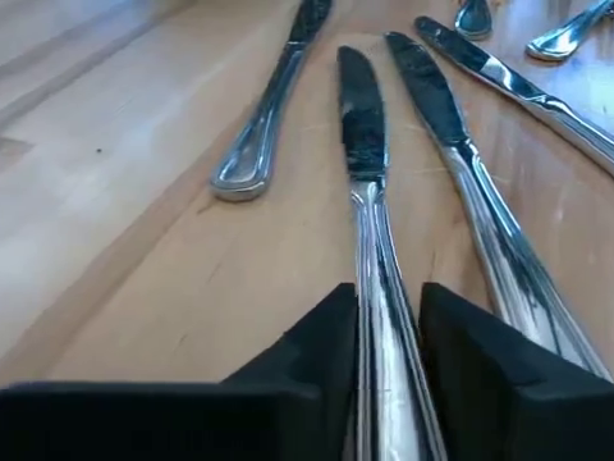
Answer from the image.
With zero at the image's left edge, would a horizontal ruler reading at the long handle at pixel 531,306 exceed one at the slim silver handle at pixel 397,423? yes
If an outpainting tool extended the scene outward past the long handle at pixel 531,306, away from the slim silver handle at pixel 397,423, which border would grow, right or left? right
